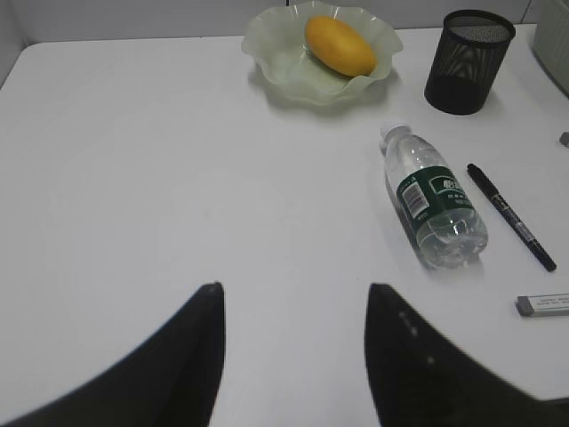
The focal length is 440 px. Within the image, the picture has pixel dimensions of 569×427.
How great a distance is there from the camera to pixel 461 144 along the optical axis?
1.736ft

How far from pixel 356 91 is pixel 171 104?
9.45 inches

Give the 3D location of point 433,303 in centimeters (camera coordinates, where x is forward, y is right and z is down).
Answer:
(38.8, 13.1, 9.3)

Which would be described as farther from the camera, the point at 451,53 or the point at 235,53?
the point at 235,53

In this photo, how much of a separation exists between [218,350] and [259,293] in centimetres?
28.4

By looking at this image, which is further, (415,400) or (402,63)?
(402,63)

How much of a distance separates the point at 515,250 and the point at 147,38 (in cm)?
58.0

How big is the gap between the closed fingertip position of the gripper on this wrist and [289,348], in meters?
0.25

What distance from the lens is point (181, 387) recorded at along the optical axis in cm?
8.0

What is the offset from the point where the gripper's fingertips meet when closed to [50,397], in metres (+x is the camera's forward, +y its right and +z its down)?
(0.209, -0.177, 0.113)

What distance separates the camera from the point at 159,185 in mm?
474

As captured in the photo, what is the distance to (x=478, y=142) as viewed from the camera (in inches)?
20.95

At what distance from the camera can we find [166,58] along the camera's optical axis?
640mm

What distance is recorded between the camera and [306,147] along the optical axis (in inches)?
20.48

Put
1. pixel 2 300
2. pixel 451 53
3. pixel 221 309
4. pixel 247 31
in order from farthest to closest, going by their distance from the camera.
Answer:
pixel 247 31, pixel 451 53, pixel 2 300, pixel 221 309

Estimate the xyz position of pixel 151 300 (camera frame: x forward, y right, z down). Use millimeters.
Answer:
(383, -116, 89)

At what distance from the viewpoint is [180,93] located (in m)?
0.58

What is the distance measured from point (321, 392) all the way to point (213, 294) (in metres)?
0.26

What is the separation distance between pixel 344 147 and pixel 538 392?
0.30 m

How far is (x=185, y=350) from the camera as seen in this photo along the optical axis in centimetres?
8.4

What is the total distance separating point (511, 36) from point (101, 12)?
547 millimetres

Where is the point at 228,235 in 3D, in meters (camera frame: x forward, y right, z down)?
(0.432, -0.056, 0.037)

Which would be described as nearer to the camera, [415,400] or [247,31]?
[415,400]

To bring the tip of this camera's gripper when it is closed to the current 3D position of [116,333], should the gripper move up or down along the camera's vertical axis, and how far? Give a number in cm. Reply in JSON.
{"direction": "down", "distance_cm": 7.6}

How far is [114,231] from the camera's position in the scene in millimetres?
431

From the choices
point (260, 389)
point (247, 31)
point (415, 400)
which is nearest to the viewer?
point (415, 400)

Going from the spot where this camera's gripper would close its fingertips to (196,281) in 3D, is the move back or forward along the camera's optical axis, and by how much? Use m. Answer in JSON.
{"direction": "forward", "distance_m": 0.277}
